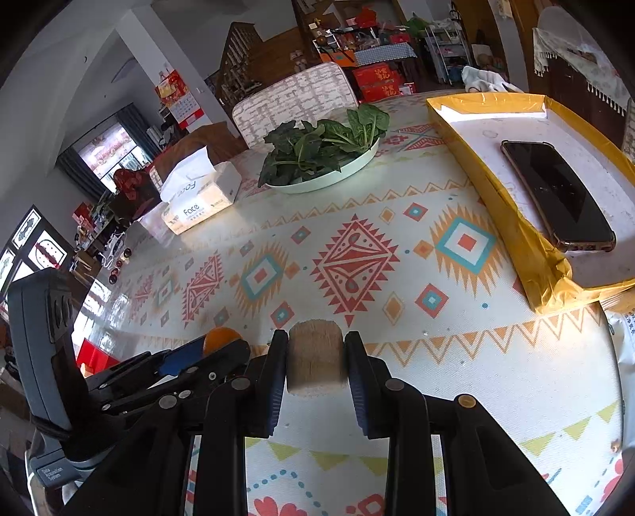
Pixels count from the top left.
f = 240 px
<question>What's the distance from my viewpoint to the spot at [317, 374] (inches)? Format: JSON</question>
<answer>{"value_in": 3.9}</answer>
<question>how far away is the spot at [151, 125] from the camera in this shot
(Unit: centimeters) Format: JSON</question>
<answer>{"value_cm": 486.2}</answer>
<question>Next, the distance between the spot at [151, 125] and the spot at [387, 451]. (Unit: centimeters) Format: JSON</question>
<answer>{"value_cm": 798.7}</answer>
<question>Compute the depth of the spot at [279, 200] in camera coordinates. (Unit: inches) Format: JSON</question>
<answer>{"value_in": 12.2}</answer>
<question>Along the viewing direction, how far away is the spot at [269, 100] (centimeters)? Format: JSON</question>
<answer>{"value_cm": 65.3}</answer>
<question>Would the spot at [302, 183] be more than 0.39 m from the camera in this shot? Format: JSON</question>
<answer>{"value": false}</answer>
